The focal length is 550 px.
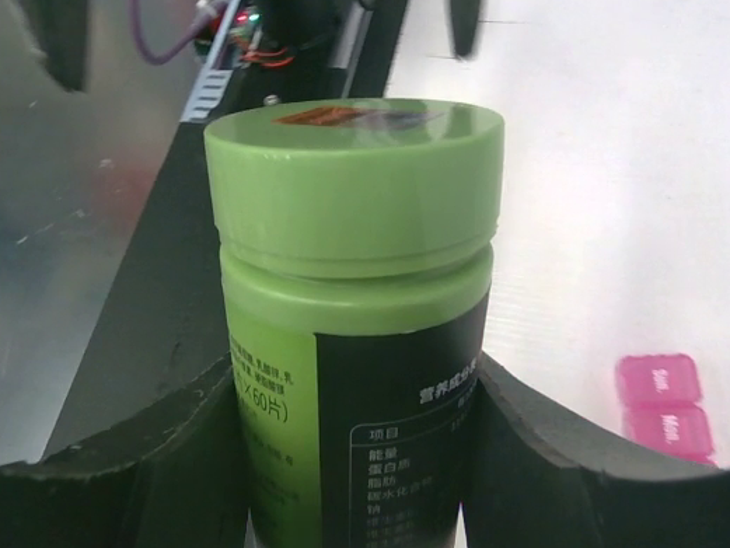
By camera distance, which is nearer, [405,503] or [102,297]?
[405,503]

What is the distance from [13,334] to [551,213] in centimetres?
39.7

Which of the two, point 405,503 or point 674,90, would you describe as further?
point 674,90

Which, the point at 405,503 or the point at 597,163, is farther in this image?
the point at 597,163

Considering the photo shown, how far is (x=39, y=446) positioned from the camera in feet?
1.179

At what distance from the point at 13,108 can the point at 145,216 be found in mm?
196

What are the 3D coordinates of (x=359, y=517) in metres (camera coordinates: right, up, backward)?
(-0.001, -0.046, -0.101)

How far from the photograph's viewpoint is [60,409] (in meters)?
0.367

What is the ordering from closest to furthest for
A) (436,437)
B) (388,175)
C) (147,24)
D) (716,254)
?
(388,175)
(436,437)
(716,254)
(147,24)

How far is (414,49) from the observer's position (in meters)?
0.454

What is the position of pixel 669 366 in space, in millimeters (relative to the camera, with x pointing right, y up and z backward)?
(170, -52, -303)

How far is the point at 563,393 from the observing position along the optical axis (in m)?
0.328

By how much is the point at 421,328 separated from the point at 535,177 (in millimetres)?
333

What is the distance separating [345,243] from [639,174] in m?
0.362

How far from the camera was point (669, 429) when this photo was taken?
0.291 meters

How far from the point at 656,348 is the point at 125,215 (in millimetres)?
386

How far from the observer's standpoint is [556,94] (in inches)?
16.29

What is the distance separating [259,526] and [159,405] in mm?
39

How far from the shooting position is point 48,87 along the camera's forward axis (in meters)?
0.495

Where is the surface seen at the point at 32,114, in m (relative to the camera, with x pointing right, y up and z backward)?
(-0.296, 0.142, -0.484)

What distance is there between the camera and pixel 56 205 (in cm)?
43.8

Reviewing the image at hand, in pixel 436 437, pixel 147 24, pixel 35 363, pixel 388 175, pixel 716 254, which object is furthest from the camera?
pixel 147 24

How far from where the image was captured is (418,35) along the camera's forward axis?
0.460 m
